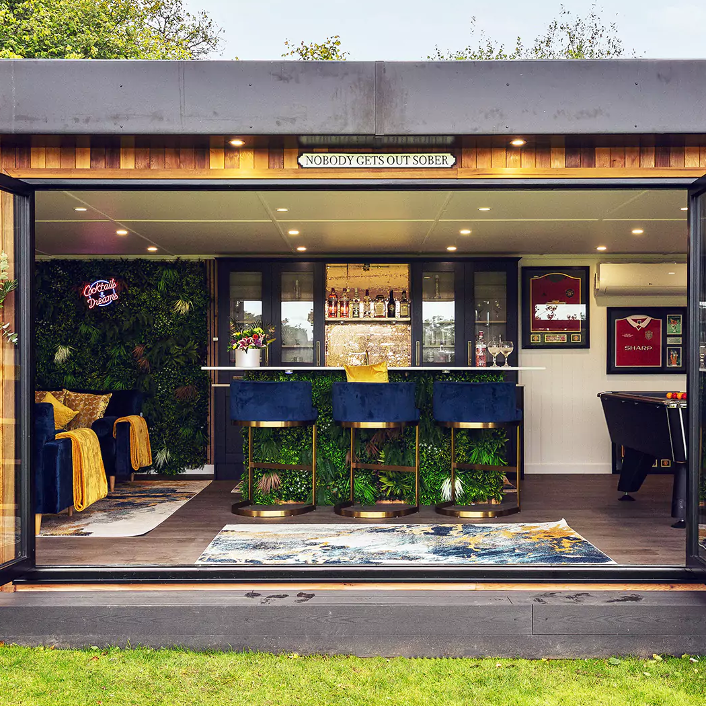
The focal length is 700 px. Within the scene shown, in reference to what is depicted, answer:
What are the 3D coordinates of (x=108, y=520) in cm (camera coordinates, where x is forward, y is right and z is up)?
(540, -188, -129)

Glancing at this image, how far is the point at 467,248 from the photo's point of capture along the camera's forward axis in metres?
7.20

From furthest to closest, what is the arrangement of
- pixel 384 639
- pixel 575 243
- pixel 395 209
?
pixel 575 243, pixel 395 209, pixel 384 639

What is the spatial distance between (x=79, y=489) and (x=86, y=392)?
1.94 m

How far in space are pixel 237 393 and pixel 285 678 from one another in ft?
8.58

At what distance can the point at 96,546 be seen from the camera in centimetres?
451

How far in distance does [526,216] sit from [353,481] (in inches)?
98.0

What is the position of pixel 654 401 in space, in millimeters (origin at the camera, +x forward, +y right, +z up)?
(5313, 2284, -369)

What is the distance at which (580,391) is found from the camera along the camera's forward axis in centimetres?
789

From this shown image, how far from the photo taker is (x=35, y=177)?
12.1 ft

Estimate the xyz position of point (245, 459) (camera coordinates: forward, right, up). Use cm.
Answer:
(646, -99, -98)

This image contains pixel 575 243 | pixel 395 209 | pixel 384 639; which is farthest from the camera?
pixel 575 243

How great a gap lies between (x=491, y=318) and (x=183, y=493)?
12.1 feet

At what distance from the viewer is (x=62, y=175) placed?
3688 millimetres

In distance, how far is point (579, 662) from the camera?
130 inches

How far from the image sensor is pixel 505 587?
360 cm

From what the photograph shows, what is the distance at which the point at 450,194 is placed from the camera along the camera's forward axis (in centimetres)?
475

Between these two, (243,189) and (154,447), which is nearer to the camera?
(243,189)

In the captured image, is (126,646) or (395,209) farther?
(395,209)

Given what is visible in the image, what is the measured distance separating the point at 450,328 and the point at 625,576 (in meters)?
4.32

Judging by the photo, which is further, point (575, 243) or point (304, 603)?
point (575, 243)

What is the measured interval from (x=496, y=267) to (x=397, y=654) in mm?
5036

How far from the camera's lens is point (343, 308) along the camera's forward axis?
7720 mm
